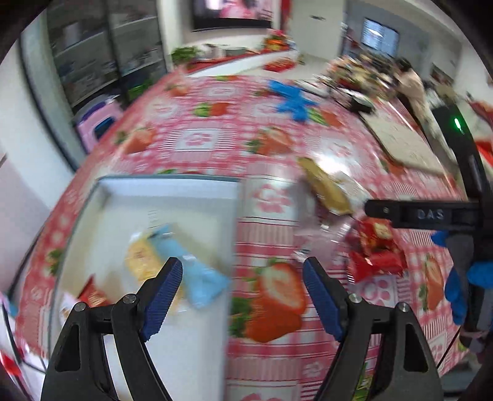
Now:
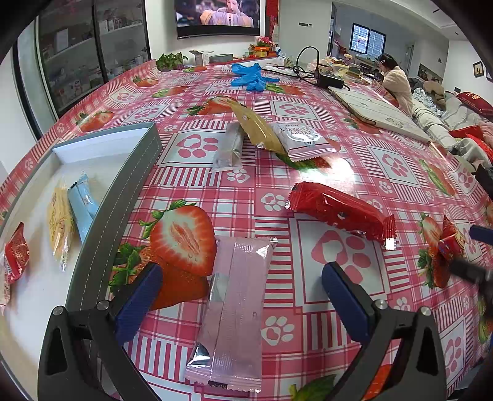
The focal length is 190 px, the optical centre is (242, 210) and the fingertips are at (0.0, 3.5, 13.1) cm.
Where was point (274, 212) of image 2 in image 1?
[339, 265]
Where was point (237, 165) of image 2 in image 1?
[316, 229]
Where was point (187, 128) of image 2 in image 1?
[255, 173]
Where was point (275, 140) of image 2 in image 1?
[344, 206]
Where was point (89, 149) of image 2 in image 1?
[154, 188]
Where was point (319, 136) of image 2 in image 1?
[364, 189]
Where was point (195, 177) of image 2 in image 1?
[280, 235]
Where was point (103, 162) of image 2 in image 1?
[175, 205]
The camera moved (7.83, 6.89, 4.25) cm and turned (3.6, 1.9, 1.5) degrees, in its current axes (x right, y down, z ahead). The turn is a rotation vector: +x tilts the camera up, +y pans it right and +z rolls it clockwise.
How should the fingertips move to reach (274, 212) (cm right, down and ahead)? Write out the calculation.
In image 1: (339, 265)
Lens distortion: too large to triangulate
Depth ≈ 14.1 cm
Right of the camera = (x - centre x) × depth / focal length = (274 - 242) × 14.1 / 190 = 2.4 cm
Down from the camera = (y - centre y) × depth / focal length = (212 - 210) × 14.1 / 190 = 0.1 cm
Offset = (right, down, depth) - fingertips = (2.4, 0.1, 14.1) - (0.0, 3.5, 13.1) = (2.4, -3.4, 1.0) cm
Between the fingers? no
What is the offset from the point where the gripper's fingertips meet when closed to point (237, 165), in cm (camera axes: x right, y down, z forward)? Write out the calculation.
In image 1: (316, 229)
Lens distortion: small
Corrected for the turn = (316, 229) rotated by (-3.6, -1.9, -1.5) degrees = (310, 239)
Disparity in y = 239 - 165 = 74 px
Pixels from centre = 239 - 210 = 29 px
Depth = (focal length × move down - pixels from centre × move ahead) / disparity = (190 × 6.89 - 29 × 4.25) / 74 = (1309.1 - 123.25) / 74 = 1185.85 / 74 = 16.0 cm
Right of the camera = (x - centre x) × depth / focal length = (237 - 242) × 16.0 / 190 = -0.4 cm
Down from the camera = (y - centre y) × depth / focal length = (165 - 210) × 16.0 / 190 = -3.8 cm
Offset = (right, down, depth) - fingertips = (-0.4, -3.8, 16.0) - (0.0, 3.5, 13.1) = (-0.4, -7.3, 2.9) cm
Between the fingers? no
